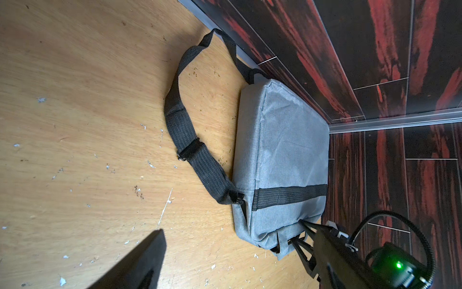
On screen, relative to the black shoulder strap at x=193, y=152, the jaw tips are lower.
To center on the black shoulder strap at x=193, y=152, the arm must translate left.
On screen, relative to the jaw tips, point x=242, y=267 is lower.
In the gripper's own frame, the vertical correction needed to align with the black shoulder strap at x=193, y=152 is 35 mm down.
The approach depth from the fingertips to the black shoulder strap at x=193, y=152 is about 158 mm.
